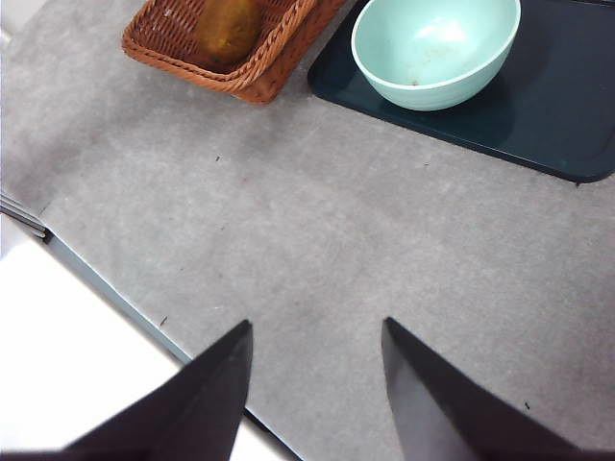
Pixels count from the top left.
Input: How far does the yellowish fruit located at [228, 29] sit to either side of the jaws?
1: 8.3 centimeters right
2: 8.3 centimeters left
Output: 2: 8.3 centimeters left
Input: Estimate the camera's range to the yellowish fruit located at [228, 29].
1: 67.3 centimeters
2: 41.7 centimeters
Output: 2: 41.7 centimeters
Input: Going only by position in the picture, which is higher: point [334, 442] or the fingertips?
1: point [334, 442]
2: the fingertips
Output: 2: the fingertips
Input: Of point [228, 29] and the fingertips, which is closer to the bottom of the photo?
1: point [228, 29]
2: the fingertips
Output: 2: the fingertips
